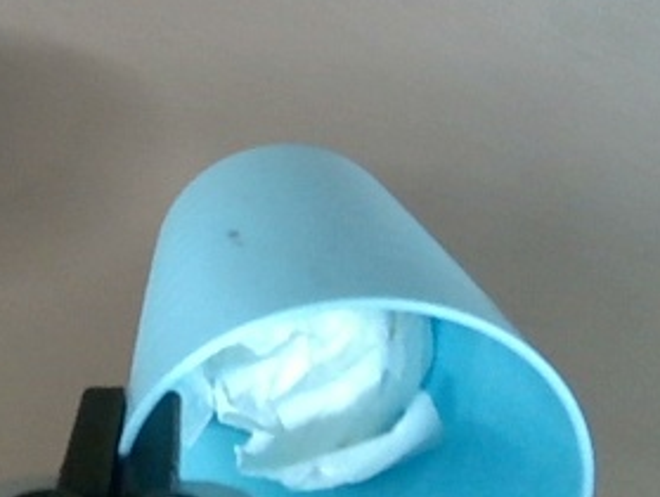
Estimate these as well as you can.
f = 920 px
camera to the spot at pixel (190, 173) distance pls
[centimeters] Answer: approx. 32.2 centimeters
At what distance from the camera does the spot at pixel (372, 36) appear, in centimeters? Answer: approx. 32.0 centimeters
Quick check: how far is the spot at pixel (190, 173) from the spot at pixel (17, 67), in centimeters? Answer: approx. 7.1 centimeters
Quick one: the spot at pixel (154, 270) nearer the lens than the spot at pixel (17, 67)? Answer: yes
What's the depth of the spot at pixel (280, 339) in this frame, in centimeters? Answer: approx. 19.8 centimeters
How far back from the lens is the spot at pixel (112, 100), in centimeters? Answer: approx. 30.5 centimeters
